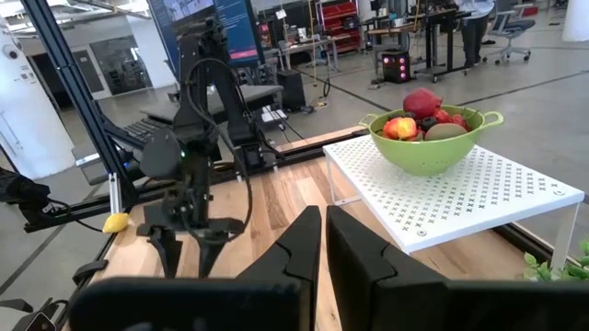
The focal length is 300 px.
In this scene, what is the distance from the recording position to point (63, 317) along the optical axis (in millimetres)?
499

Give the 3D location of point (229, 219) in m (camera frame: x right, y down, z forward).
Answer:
(-0.101, 0.078, 0.450)

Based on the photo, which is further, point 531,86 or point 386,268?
point 531,86

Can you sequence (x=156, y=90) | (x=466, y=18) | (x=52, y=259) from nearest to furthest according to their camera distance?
(x=52, y=259), (x=466, y=18), (x=156, y=90)

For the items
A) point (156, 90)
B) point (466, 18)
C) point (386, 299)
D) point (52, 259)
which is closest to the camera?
point (386, 299)

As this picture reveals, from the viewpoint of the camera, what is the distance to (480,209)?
34.7 centimetres

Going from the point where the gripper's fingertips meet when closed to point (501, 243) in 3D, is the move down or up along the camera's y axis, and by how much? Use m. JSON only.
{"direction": "down", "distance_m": 0.102}

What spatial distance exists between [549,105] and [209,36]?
11.295 ft

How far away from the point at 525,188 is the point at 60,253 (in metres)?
2.74

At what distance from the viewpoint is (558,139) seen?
7.412 feet

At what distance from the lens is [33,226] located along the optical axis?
790mm

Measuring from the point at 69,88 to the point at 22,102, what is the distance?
11.569ft

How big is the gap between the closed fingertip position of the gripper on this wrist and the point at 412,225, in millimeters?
268

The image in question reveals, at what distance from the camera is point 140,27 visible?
14.263 feet

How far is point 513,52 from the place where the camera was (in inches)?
182.94

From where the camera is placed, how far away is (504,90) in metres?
3.35

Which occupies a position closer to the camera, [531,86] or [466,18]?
[531,86]

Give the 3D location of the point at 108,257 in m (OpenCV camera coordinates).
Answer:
(-0.400, 0.191, 0.629)

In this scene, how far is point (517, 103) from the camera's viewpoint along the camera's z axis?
303.8cm

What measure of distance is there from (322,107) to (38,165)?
342.3 centimetres

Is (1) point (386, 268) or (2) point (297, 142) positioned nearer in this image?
(1) point (386, 268)

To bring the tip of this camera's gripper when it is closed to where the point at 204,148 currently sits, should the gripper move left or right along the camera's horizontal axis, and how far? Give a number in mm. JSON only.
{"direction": "left", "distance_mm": 168}

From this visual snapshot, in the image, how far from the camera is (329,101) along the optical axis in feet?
13.86

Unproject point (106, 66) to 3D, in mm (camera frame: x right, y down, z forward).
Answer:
(-2860, -1508, 4452)

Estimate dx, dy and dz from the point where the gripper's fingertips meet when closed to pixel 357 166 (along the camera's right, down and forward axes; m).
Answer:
(0.088, -0.019, 0.388)

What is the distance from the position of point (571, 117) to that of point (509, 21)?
8.702 ft

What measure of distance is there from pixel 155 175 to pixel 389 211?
32.3 cm
